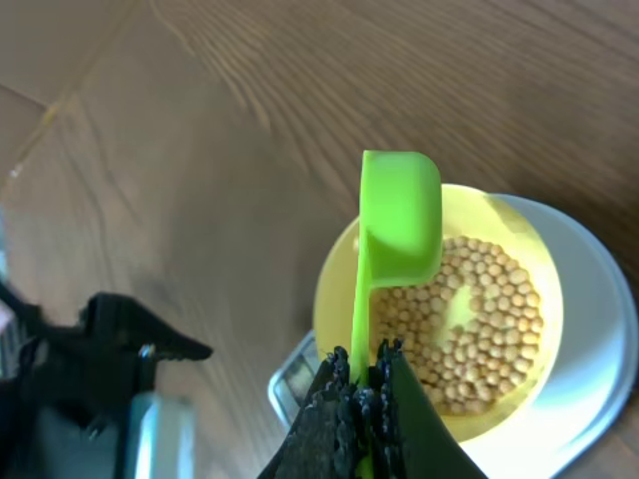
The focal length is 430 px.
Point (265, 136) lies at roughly 43.1 centimetres from the camera.
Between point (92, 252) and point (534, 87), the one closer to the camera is point (534, 87).
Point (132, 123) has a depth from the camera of 60.7 centimetres.
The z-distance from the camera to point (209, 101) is 50.9 centimetres.
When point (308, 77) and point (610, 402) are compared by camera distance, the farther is point (308, 77).
